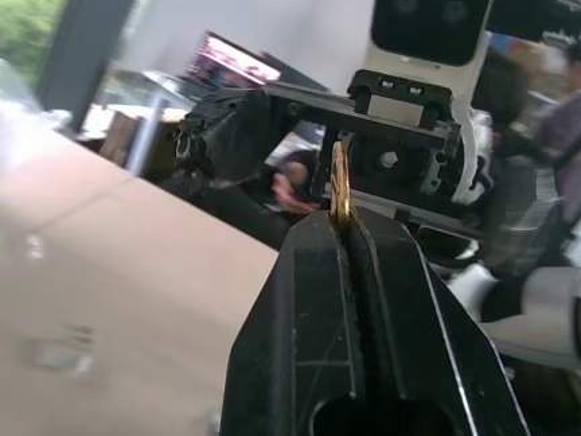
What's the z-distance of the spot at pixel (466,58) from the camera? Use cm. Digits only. 18.0
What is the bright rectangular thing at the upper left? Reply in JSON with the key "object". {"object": "screen"}
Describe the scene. A gripper holds a thin, gold-coloured object on edge, above a pale tabletop. Behind it are black and white pieces of robotic equipment, with a lit screen further back. The background is blurry and looks like a cluttered indoor workspace, with greenery visible at the top left.
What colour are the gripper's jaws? Black
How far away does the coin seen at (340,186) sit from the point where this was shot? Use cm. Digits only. 10.7
